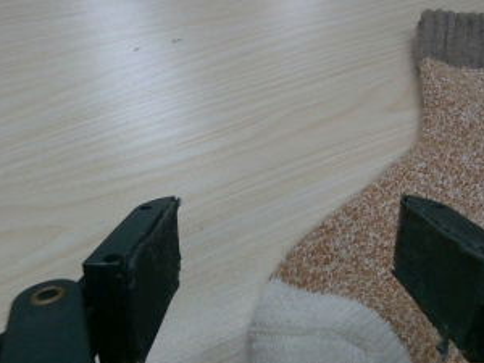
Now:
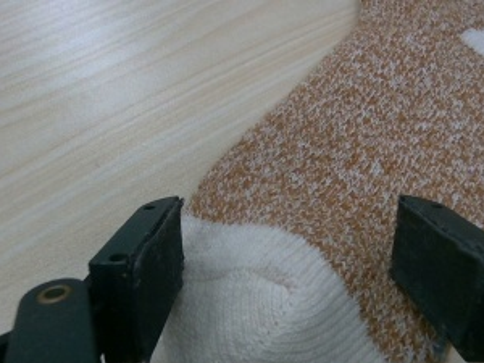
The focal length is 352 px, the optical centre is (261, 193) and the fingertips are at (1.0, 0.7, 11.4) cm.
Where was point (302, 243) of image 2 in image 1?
[376, 316]
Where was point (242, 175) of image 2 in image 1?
[323, 253]
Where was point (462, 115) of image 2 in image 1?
out of view
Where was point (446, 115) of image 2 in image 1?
out of view
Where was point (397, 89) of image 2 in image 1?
[454, 199]
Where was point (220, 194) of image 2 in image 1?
[305, 266]
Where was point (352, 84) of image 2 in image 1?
[416, 190]
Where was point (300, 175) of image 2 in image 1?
[371, 259]
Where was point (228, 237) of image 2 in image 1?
[312, 302]
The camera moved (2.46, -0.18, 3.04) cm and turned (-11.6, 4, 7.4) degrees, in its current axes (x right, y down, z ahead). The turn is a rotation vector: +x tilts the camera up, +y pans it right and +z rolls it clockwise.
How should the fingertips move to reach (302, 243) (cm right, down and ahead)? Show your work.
Same point in image 1: (376, 316)
Lens distortion: small
Corrected for the turn = (376, 316) rotated by (11.6, -4, -7.4) degrees = (354, 226)
Parallax in x = 354 - 302 = 52 px
Pixels from centre = 354 - 261 = 93 px
Depth = (focal length · move right - pixels from centre · move ahead) / parallax = (352 · 2.46 - 93 · 3.04) / 52 = (865.92 - 282.72) / 52 = 583.2 / 52 = 11.2 cm
Right of the camera = (x - centre x) · depth / focal length = (302 - 261) · 11.2 / 352 = 1.3 cm
Down from the camera = (y - centre y) · depth / focal length = (243 - 193) · 11.2 / 352 = 1.6 cm
From the fingertips = (right, down, depth) - fingertips = (1.3, 1.6, 11.2) - (1.0, 0.7, 11.4) = (0.3, 0.9, -0.2) cm
Between the fingers? yes
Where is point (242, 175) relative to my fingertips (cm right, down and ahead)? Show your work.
Same point in image 1: (323, 253)
Lens distortion: small
Corrected for the turn = (323, 253) rotated by (11.6, -4, -7.4) degrees = (300, 174)
Parallax in x = 300 - 242 = 58 px
Pixels from centre = 300 - 261 = 39 px
Depth = (focal length · move right - pixels from centre · move ahead) / parallax = (352 · 2.46 - 39 · 3.04) / 58 = (865.92 - 118.56) / 58 = 747.36 / 58 = 12.9 cm
Right of the camera = (x - centre x) · depth / focal length = (242 - 261) · 12.9 / 352 = -0.7 cm
Down from the camera = (y - centre y) · depth / focal length = (175 - 193) · 12.9 / 352 = -0.7 cm
From the fingertips = (right, down, depth) - fingertips = (-0.7, -0.7, 12.9) - (1.0, 0.7, 11.4) = (-1.7, -1.4, 1.5) cm
Between the fingers? no
